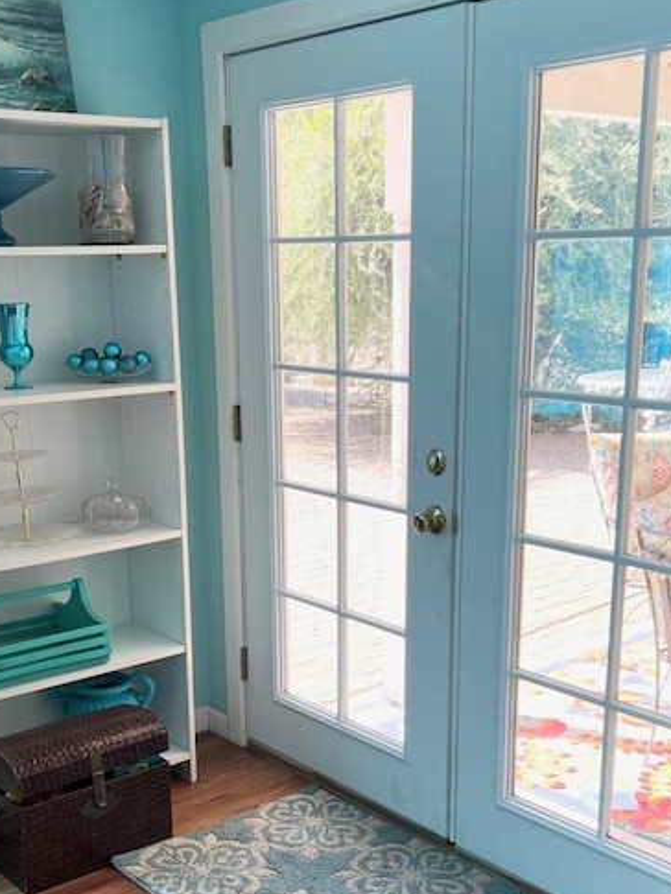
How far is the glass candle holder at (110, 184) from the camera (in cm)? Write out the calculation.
Endpoints: (107, 135), (106, 245)
Actual size ≈ 27.8 cm
Size in the image = √((107 − 106)² + (245 − 135)²) = 110 px
Focal length ≈ 1220 px
Depth = focal length × actual size ÷ size in the image = 1220 × 27.8 ÷ 110 = 308.3 cm
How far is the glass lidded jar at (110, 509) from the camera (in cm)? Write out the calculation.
Endpoints: (81, 508), (146, 508)
Actual size ≈ 17.6 cm
Size in the image = 146 − 81 = 65 px
Depth = focal length × actual size ÷ size in the image = 1220 × 17.6 ÷ 65 = 330.3 cm
